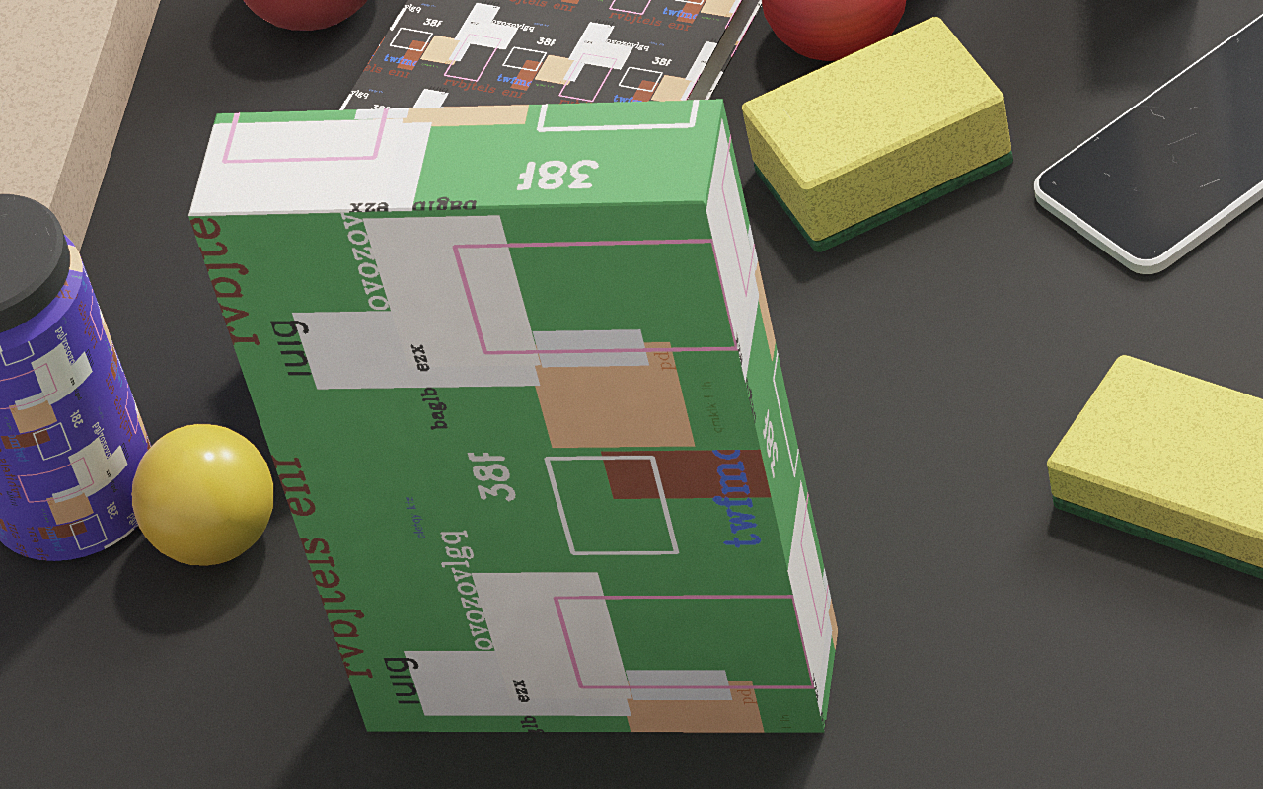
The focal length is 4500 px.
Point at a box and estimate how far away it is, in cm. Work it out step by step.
Position in the image: (526, 412)
Edges: (278, 475), (779, 367)
Apparent span = √((779 - 278)² + (475 - 367)²) = 513 px
True span ≈ 18.7 cm
Depth = focal length · true span / apparent span = 4500 · 18.7 / 513 = 164.0 cm
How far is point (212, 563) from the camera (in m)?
1.797
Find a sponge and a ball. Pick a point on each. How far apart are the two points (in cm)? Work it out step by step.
Sponge: at (878, 133), depth ≈ 185.9 cm
Ball: at (202, 494), depth ≈ 177.5 cm
Difference in the image plane ≈ 30.9 cm
Depth difference = 185.9 - 177.5 = 8.4 cm
Distance = √(difference in the image plane² + depth difference²) = √(30.9² + 8.4²) = 32.0 cm
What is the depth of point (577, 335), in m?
1.553
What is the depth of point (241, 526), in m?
1.784
